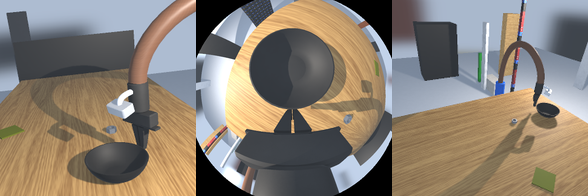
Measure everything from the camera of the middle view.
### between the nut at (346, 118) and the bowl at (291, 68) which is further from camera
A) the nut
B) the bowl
A) the nut

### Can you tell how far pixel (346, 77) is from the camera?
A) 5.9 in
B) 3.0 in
A) 5.9 in

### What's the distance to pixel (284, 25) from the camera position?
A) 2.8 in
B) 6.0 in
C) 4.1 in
C) 4.1 in

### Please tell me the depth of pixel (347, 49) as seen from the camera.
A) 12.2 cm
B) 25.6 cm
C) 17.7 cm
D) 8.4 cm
A) 12.2 cm

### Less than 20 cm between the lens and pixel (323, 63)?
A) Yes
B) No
A) Yes

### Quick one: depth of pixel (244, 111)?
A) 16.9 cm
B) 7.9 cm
A) 16.9 cm

